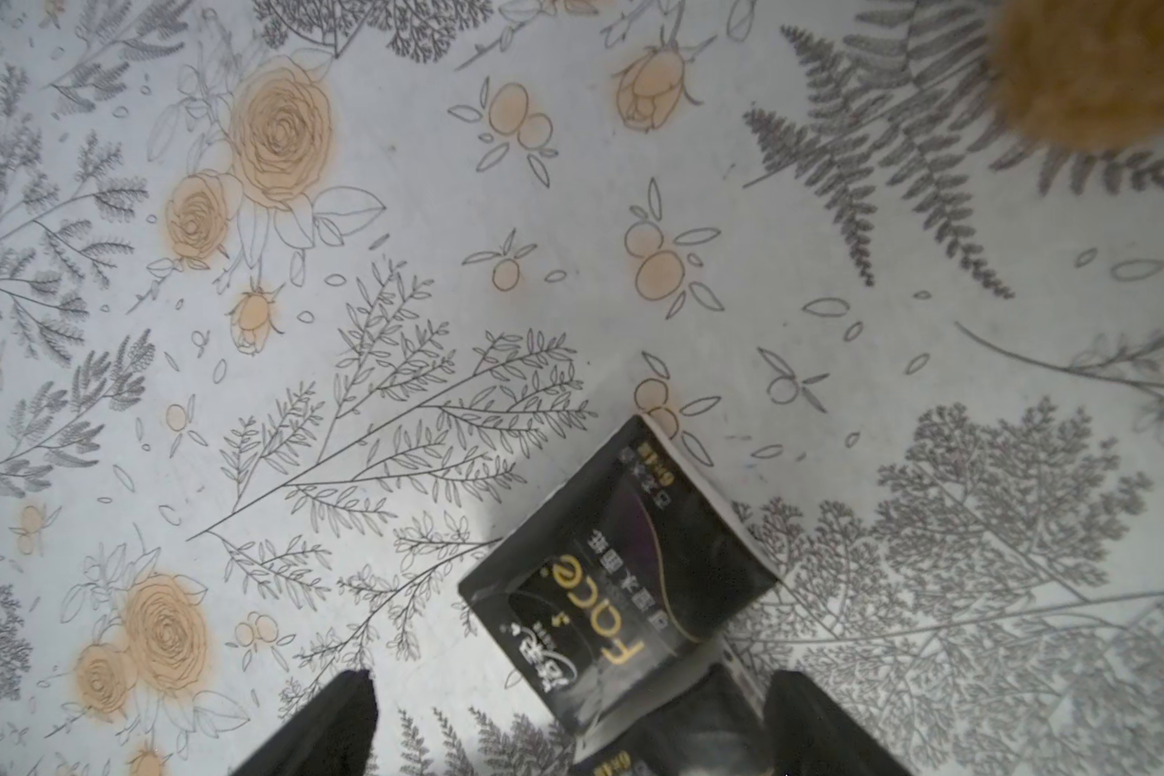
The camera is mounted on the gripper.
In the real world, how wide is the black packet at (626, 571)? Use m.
0.062

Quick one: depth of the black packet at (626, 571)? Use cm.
10.9

